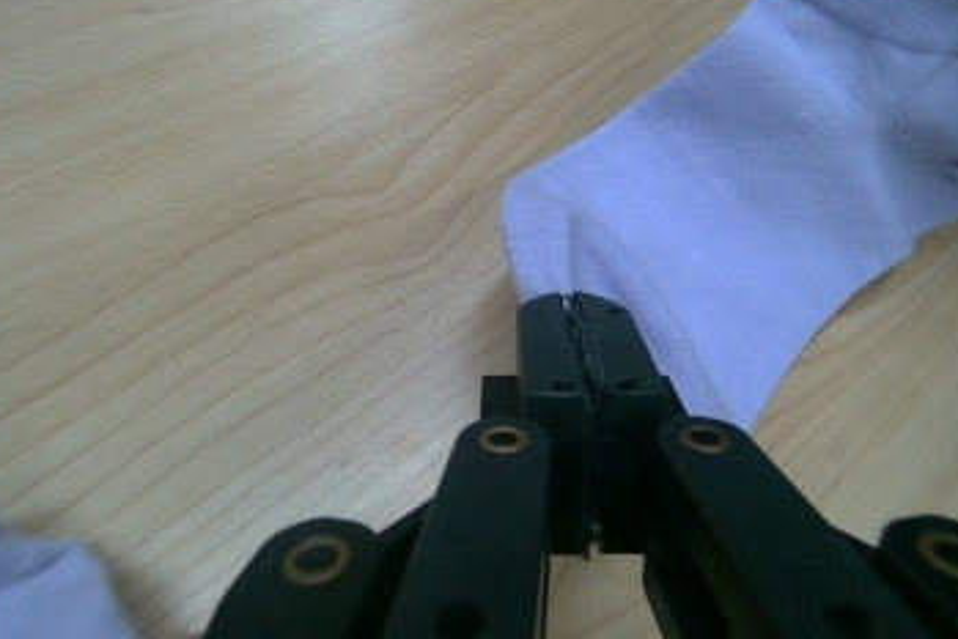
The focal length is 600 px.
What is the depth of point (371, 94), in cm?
19.4
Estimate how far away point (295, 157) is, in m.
0.18
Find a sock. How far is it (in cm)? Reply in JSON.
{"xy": [841, 130], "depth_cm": 15.9}
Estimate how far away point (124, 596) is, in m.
0.12
